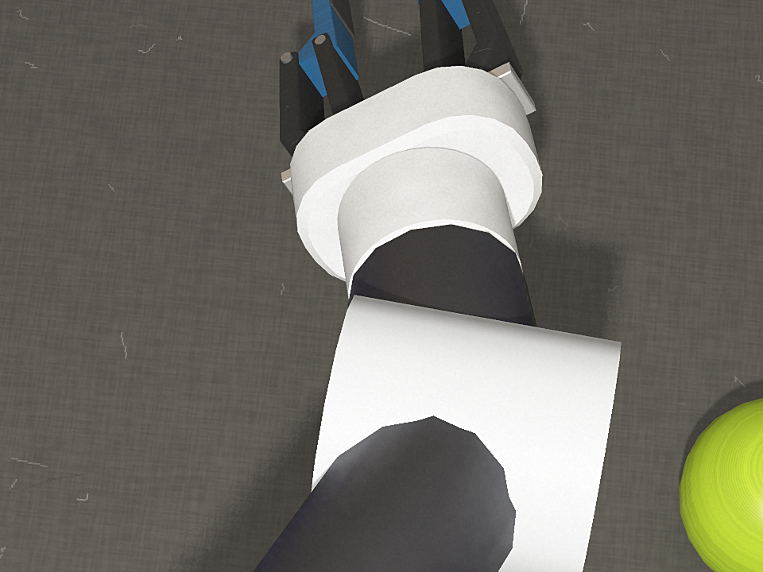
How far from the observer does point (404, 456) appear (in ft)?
2.29

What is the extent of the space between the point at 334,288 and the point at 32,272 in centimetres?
12.9

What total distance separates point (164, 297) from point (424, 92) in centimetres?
23.0

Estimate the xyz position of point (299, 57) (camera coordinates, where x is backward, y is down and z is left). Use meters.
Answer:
(-0.912, -0.087, 0.031)

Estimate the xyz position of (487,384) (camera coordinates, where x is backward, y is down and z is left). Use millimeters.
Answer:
(-715, 29, -32)

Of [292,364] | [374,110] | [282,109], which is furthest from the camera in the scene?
[292,364]

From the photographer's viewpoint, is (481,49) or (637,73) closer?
(481,49)

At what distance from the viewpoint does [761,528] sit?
0.91 metres

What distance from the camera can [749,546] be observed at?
35.91 inches

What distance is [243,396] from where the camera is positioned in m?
1.00

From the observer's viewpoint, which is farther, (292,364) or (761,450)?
(292,364)

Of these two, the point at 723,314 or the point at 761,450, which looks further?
the point at 723,314

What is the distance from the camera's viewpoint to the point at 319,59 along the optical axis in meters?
0.90

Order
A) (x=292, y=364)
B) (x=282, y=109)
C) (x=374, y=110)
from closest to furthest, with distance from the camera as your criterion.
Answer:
(x=374, y=110) → (x=282, y=109) → (x=292, y=364)

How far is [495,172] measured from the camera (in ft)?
2.71

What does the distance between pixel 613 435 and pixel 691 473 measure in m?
0.07

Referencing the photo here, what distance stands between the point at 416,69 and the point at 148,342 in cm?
17.2

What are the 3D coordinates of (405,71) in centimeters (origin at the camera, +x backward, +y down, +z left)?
(-105.7, -9.5, -1.1)

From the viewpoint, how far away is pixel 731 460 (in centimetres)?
91.8

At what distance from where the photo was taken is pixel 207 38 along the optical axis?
3.492ft

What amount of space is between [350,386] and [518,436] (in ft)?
0.17

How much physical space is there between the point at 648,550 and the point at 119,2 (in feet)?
1.12

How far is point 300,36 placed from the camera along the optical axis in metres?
1.06
